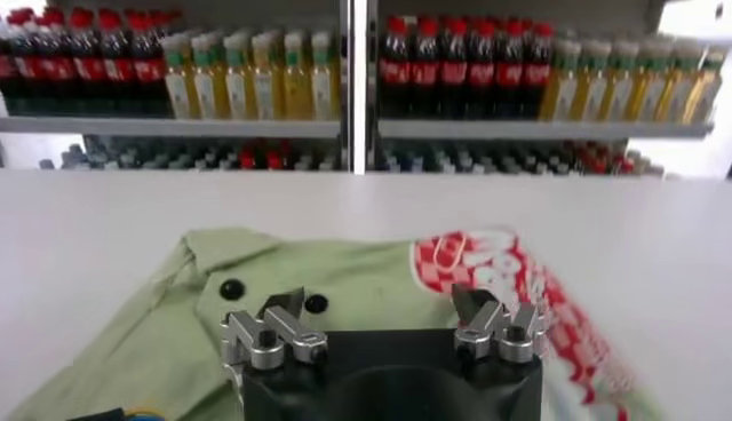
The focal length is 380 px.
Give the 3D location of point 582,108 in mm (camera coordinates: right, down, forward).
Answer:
(550, -277, 977)

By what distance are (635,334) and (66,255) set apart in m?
0.439

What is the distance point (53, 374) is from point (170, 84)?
0.887 metres

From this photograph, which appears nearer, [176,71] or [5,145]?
[176,71]

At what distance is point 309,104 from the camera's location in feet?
3.188

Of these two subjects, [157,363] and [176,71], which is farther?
[176,71]

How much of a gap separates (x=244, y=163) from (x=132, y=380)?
893mm

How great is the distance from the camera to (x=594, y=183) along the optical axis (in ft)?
1.547

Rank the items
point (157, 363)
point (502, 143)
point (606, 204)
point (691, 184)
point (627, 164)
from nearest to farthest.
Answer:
point (157, 363), point (606, 204), point (691, 184), point (627, 164), point (502, 143)

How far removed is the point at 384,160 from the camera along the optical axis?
46.28 inches

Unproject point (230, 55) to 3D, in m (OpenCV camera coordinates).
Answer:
(-0.343, -0.390, 0.922)

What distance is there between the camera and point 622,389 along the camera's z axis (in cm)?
21.2

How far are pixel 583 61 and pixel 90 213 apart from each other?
1081 mm

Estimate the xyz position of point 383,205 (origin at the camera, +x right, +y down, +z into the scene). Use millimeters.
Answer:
(14, -11, 409)

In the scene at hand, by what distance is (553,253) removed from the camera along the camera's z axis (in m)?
0.335

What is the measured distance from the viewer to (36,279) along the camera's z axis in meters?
0.288

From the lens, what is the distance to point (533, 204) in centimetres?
41.9

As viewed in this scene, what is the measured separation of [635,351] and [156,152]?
4.245ft

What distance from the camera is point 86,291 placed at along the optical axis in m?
0.278

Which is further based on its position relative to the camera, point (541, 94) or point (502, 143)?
point (502, 143)

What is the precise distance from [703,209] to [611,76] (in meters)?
0.675

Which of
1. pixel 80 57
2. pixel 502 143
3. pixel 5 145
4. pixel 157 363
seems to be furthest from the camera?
pixel 5 145

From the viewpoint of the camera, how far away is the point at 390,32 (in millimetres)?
903
